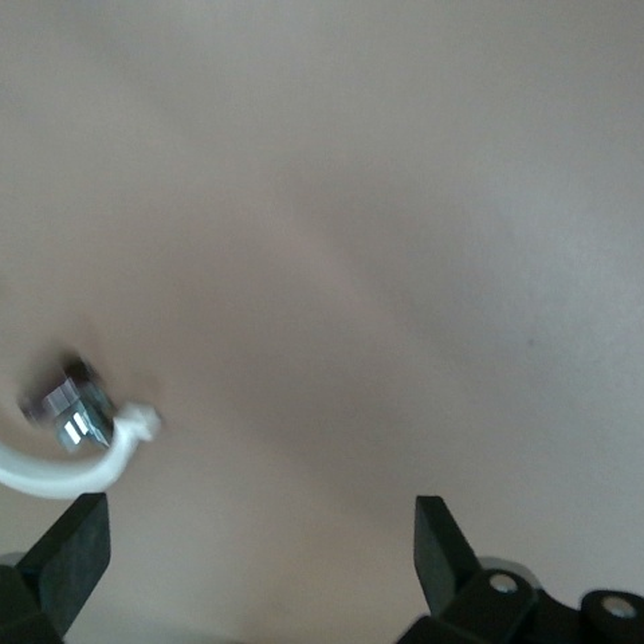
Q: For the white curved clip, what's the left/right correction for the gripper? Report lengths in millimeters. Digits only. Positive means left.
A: +222
